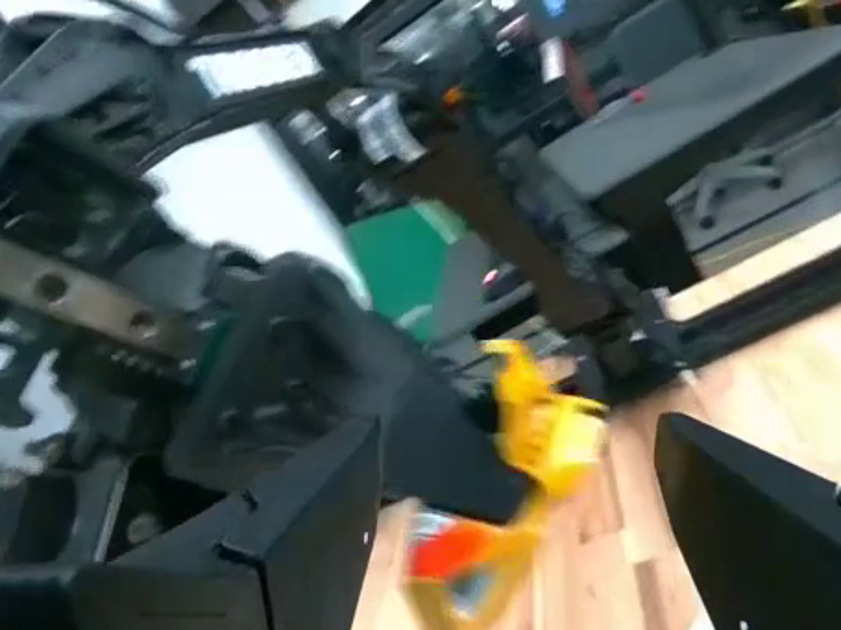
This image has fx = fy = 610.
[request] Forward gap along the gripper's axis between gripper tips and the orange sachet located at [540, 429], in cm?
[reply] 3.0cm
